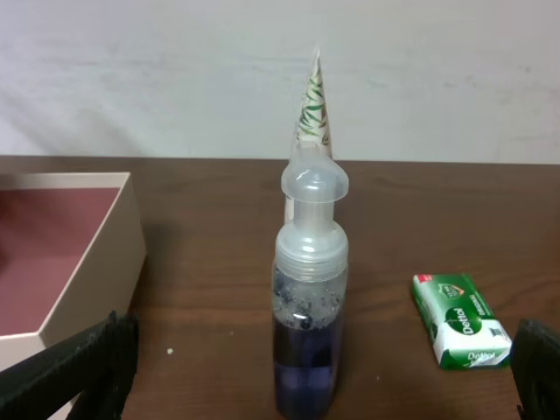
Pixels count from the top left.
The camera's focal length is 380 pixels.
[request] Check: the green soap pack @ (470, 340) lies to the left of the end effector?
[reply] no
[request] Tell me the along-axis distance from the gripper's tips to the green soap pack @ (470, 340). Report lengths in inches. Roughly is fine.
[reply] Looks like 6 in.
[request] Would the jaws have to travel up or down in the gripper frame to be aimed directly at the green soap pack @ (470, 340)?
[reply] The gripper should go down.
